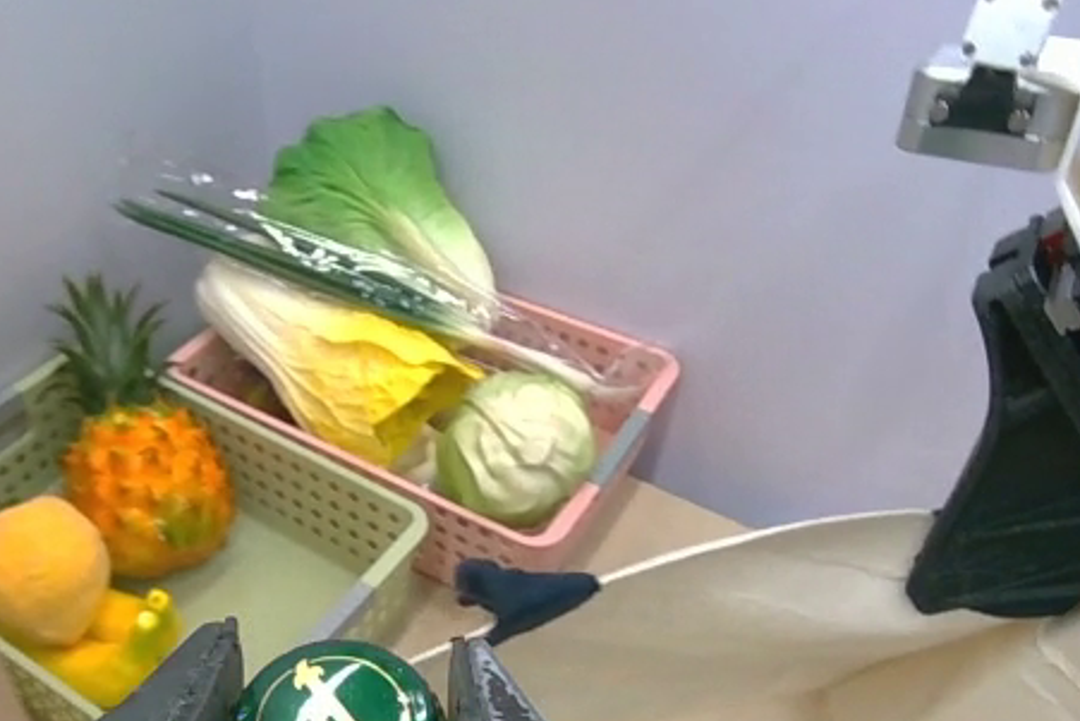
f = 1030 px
Would the basket seen at (207, 367) have to move rightward in the picture to reach its centre? Yes
A hand reaching in from which edge of the photo is more likely to knock the basket seen at (207, 367), left or right? Left
